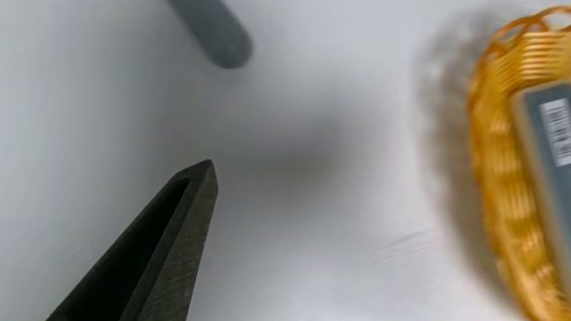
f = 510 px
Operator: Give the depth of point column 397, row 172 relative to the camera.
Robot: 285 mm.
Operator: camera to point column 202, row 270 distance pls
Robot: 278 mm.
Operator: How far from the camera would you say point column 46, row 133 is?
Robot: 290 mm.
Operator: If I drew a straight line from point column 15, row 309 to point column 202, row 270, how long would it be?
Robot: 97 mm.
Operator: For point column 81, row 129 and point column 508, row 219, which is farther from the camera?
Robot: Point column 81, row 129.
